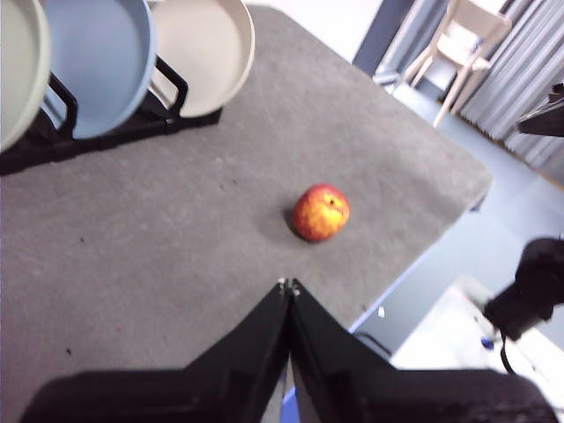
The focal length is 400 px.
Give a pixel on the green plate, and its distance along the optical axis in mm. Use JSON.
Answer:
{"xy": [17, 67], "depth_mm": 404}

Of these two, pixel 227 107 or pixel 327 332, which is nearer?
pixel 327 332

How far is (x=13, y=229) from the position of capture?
1.315 feet

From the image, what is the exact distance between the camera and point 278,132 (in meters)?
0.706

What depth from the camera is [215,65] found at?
594mm

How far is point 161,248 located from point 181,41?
13.53 inches

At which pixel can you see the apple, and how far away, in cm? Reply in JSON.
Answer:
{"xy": [321, 213], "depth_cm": 51.1}

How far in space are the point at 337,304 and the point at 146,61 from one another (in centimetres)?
35.7

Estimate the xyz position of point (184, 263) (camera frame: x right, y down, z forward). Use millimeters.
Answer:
(-116, 57, 445)

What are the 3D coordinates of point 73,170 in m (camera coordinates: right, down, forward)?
(-0.255, -0.050, 0.478)

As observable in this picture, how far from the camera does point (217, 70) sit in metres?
0.591

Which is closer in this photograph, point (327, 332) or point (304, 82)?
point (327, 332)

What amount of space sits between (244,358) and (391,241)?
22.08 inches

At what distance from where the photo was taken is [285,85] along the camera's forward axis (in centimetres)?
84.3

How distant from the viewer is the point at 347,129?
813mm

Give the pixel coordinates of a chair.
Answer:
(483, 21)

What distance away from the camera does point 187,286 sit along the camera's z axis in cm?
42.8

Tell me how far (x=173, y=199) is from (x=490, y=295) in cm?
48.1

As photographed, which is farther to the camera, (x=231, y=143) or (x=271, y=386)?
(x=231, y=143)

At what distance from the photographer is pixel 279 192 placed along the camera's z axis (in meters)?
0.596
